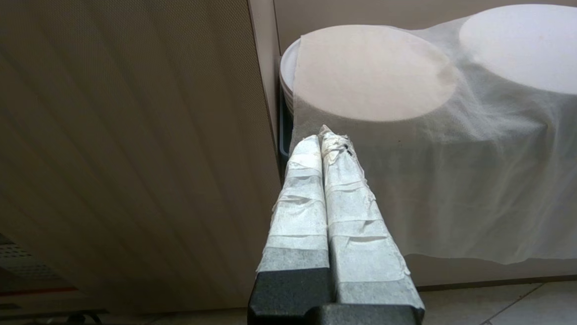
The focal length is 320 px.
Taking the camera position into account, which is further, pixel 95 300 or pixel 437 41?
pixel 95 300

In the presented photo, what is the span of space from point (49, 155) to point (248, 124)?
0.23 metres

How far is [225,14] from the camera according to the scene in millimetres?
246

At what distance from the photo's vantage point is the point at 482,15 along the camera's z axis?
19.71 inches

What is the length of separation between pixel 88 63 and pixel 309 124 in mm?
228

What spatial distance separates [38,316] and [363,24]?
0.96 m

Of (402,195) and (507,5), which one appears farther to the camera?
(507,5)

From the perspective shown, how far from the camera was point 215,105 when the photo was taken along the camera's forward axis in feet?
1.01

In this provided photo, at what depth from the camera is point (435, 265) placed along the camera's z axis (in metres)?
0.58

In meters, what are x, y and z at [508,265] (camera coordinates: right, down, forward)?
(0.417, 0.195, 0.589)

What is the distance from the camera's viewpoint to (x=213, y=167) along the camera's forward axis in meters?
0.37

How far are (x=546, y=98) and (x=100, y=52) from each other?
0.48 meters

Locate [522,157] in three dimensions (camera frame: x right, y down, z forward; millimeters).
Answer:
(293, -7, 387)

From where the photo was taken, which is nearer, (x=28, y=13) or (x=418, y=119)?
(x=28, y=13)

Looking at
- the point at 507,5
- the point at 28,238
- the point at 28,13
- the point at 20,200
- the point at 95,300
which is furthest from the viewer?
the point at 95,300

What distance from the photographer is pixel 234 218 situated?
44.0 centimetres

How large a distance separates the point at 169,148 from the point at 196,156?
0.03 metres

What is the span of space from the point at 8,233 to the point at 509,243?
0.76m

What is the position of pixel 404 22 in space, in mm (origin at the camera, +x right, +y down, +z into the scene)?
(222, -267, 595)

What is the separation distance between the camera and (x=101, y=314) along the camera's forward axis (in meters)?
0.73

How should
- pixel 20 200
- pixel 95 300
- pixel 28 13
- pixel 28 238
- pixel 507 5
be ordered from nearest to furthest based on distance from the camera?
pixel 28 13
pixel 20 200
pixel 28 238
pixel 507 5
pixel 95 300

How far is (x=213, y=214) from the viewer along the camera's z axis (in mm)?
434

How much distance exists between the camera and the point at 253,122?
32.2 centimetres
